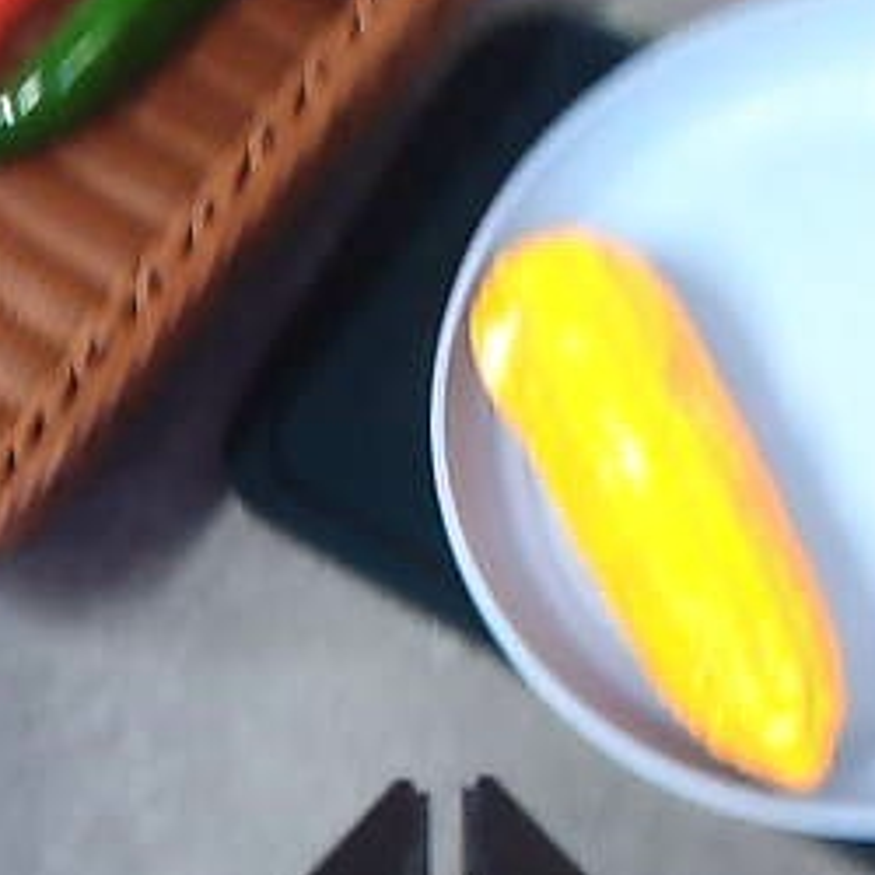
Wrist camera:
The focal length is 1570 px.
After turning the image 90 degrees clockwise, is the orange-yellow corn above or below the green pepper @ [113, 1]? Below.
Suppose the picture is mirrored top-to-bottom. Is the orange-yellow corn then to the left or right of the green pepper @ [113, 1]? Right.
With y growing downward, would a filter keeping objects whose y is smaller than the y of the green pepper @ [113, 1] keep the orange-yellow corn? No.
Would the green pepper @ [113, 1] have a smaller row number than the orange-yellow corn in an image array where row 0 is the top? Yes.
